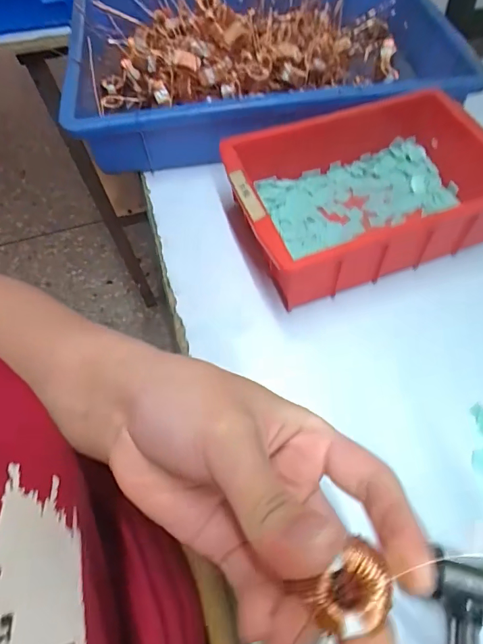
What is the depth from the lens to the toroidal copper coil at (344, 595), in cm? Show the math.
Edges: (383, 562), (322, 631)
Actual span across the line of sight ~ 2.5 cm
Span in pixels = sqrt((383 - 322)**2 + (631 - 562)**2) = 92 px
Focal length ~ 420 px
Depth = focal length * actual span / span in pixels = 420 * 2.5 / 92 = 11.4 cm
